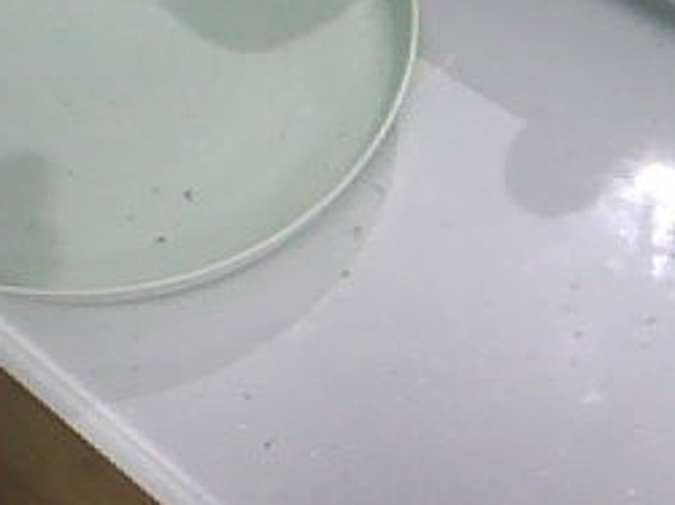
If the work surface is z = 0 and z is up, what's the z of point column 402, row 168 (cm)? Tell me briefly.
Relative to the work surface, the height of point column 402, row 168 is 0.0cm.
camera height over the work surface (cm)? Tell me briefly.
The lens's height over the work surface is 33.8cm.
